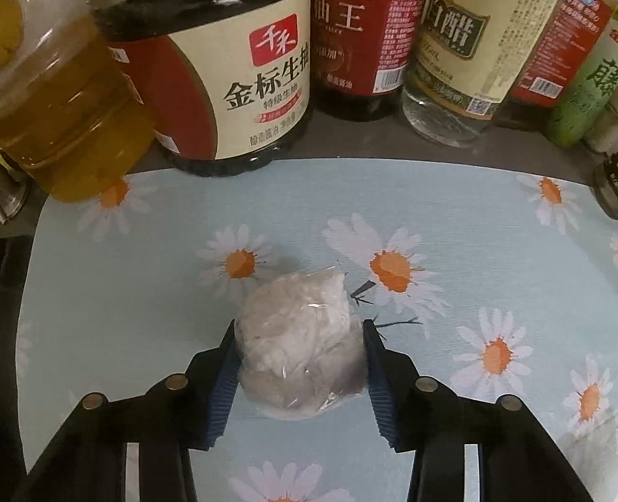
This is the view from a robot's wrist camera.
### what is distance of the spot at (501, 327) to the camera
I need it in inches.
5.1 in

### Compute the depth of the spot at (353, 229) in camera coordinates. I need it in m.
0.149 m

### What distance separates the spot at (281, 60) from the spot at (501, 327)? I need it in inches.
6.6 in

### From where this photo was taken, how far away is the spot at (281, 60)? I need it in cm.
10.4 cm

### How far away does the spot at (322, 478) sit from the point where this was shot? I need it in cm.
10.6 cm

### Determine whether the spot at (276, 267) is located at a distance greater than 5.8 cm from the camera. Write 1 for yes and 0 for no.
1

